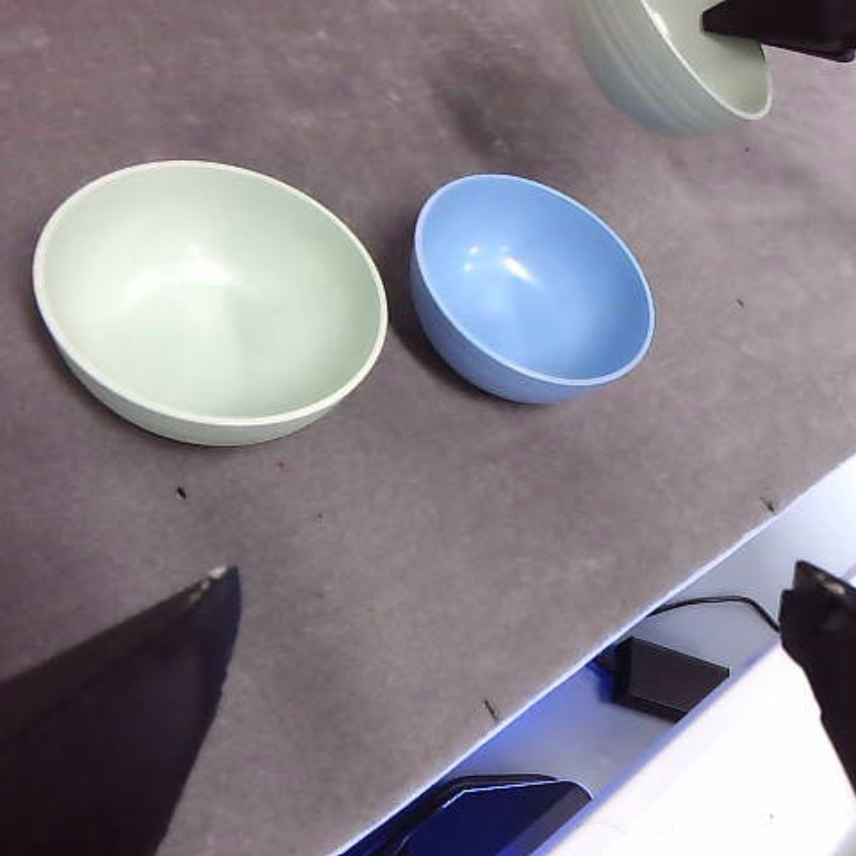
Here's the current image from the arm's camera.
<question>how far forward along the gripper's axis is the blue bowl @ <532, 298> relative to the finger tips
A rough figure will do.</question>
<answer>14 in ahead.</answer>
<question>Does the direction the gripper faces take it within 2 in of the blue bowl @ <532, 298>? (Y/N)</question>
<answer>Y</answer>
